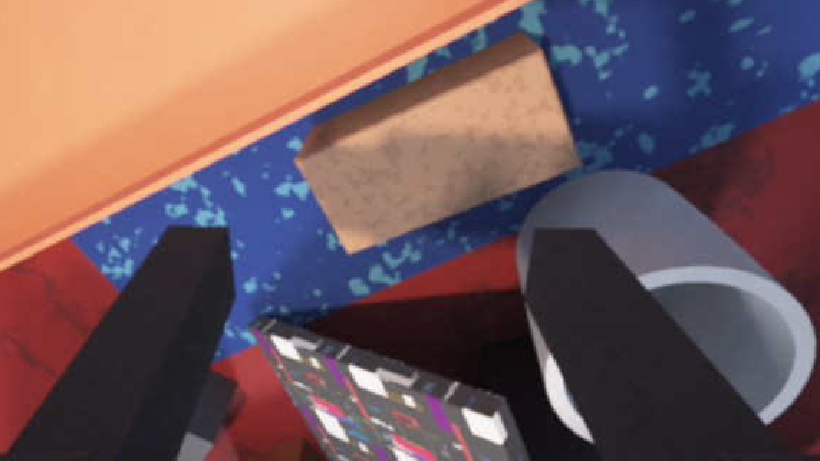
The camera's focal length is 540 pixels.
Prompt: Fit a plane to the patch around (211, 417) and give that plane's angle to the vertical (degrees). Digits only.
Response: 0

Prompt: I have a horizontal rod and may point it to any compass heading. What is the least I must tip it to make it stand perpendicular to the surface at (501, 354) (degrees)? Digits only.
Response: 0

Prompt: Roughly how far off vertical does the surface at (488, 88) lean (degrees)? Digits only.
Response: 90

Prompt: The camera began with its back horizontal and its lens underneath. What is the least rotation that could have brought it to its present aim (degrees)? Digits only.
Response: 29

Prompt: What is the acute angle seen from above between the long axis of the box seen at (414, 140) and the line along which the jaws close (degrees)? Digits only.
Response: 27

